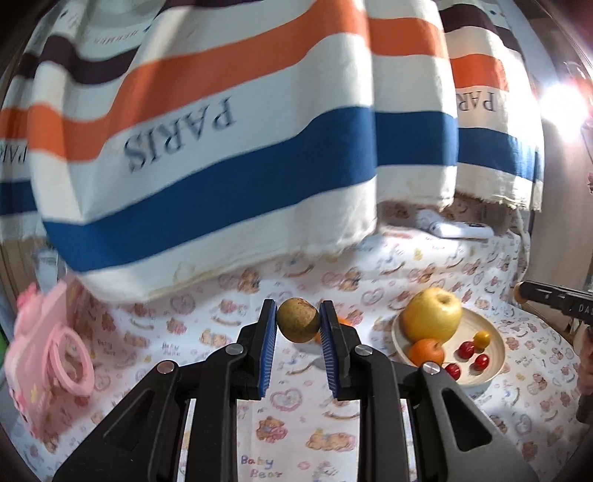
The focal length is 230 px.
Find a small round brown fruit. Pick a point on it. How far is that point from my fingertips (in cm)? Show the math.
Where the fingertips would meet: pixel (294, 307), depth ≈ 13.1 cm
Small round brown fruit: pixel (298, 323), depth ≈ 10.8 cm
Ahead = object depth - fingertip depth = 10.8 - 13.1 = -2.3 cm
Right of the fingertips ≈ 0.2 cm
Down from the fingertips ≈ 0.3 cm
Total distance = √(ahead² + right² + down²) = √((-2.3)² + 0.2² + 0.3²) = 2.3 cm
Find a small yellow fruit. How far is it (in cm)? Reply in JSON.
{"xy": [481, 337], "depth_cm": 23.7}
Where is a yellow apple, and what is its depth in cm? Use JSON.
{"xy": [431, 315], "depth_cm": 25.1}
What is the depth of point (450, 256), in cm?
30.5
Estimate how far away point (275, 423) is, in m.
0.184
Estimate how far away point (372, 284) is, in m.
0.304
